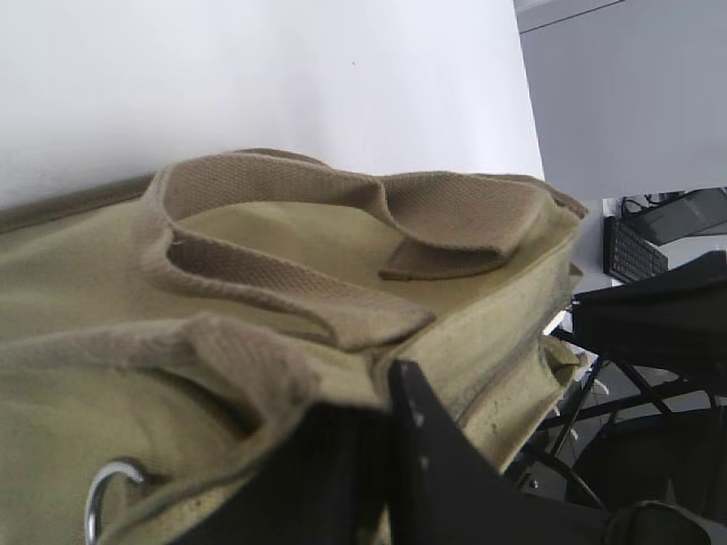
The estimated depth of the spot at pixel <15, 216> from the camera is 23.9 centimetres.
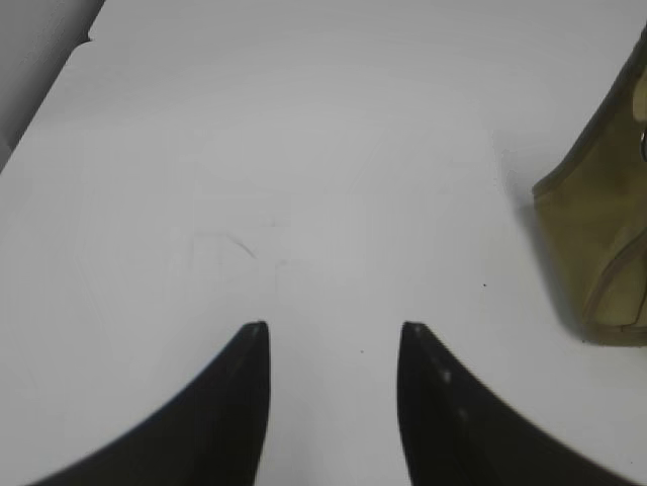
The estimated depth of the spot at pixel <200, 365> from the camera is 36.2 centimetres.
